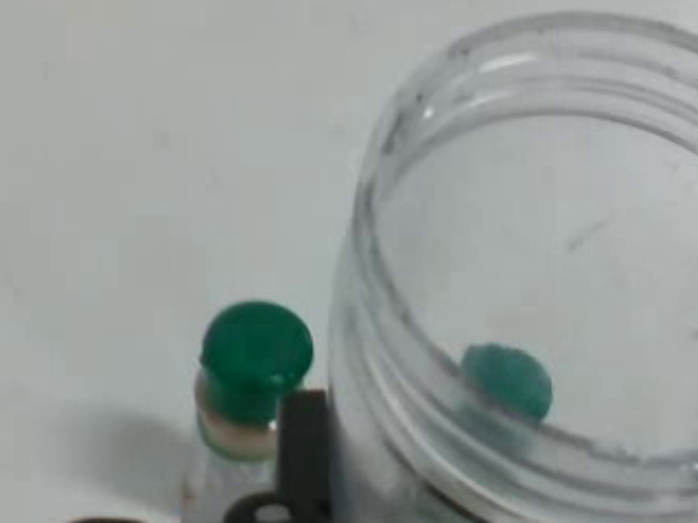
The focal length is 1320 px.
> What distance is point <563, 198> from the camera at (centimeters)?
The camera is 18.4 centimeters from point <563, 198>.
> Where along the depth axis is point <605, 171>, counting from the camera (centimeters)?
18.3 centimeters, roughly.
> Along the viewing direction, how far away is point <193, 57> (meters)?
0.659 meters, roughly.
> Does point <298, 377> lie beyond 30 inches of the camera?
no
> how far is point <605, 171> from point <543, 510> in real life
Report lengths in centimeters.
Estimated: 5.6 centimeters.
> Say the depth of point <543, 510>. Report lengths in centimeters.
14.5 centimeters from the camera.
